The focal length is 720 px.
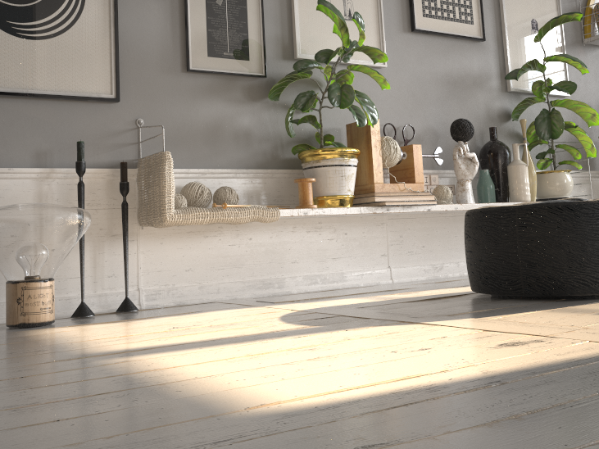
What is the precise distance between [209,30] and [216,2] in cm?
15

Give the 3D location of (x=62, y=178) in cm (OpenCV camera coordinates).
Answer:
(-97, -19, 297)

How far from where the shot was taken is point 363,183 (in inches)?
141

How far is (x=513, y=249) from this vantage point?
2.58 m

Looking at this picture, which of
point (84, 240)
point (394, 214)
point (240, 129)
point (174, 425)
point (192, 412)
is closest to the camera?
point (174, 425)

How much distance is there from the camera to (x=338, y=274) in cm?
368

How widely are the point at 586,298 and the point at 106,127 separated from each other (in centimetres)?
201

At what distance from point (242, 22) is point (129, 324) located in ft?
5.26

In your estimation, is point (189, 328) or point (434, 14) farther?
point (434, 14)

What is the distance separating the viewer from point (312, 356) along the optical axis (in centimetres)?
166

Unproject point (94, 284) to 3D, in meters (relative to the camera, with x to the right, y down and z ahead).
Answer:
(-0.85, 0.25, 3.04)

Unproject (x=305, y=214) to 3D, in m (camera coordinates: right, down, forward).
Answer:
(0.03, -0.05, 3.25)

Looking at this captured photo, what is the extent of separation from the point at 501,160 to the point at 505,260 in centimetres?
165

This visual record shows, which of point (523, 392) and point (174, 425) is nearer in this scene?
point (174, 425)

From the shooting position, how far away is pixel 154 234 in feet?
10.5

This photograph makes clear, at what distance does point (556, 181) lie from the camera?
13.9 ft

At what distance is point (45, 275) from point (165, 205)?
0.53 metres

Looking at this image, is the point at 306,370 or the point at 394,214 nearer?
the point at 306,370

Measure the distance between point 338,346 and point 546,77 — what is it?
3.44 m

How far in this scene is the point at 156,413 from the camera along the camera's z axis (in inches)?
46.7

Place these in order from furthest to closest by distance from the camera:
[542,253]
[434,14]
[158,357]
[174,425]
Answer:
[434,14] > [542,253] > [158,357] > [174,425]

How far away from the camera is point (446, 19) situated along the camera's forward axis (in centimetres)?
417

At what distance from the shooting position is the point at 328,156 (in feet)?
10.9
